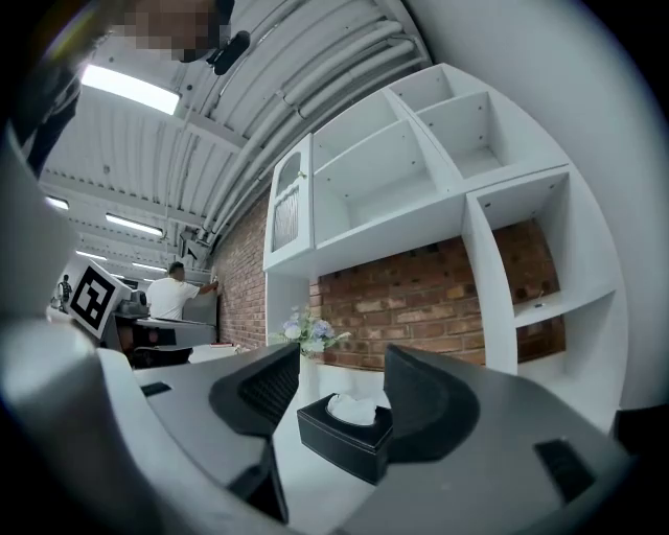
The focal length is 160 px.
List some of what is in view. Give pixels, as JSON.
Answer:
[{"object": "tissue box", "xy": [350, 438]}]

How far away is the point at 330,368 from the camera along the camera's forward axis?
23.74 inches

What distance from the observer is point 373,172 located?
546mm

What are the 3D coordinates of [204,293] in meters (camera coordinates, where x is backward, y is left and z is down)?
(-1.881, 1.930, 0.366)

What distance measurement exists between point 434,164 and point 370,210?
32.2 centimetres

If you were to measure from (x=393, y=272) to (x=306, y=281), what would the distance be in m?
0.415

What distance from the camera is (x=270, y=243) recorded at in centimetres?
60.9

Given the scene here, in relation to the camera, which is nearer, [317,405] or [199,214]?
[317,405]

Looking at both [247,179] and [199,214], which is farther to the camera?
[199,214]

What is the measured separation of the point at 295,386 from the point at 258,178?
6.101ft

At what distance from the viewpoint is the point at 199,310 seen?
1761mm

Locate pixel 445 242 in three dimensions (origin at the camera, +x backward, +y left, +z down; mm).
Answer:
(-495, -385, -89)

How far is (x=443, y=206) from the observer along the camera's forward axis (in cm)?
28.5

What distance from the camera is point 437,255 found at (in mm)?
507

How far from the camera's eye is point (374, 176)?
1.840ft

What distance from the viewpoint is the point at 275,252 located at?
0.570 meters

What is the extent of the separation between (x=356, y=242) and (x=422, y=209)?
19.4cm

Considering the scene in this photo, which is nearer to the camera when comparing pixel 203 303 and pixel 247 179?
pixel 247 179
